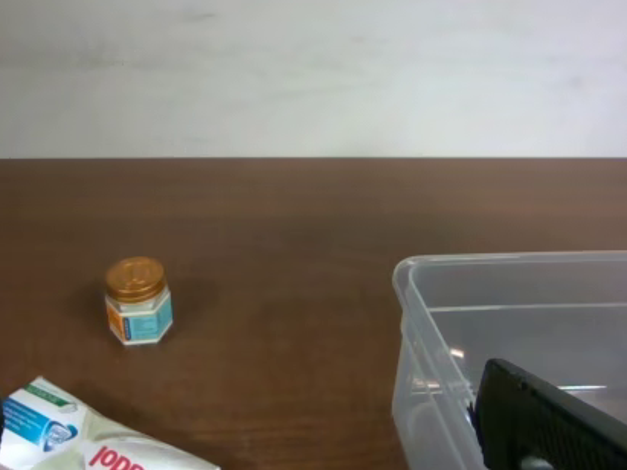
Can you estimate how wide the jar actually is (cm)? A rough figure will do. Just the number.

4

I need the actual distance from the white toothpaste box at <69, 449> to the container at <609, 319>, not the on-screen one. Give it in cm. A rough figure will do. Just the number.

31

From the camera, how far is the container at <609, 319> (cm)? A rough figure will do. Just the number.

29

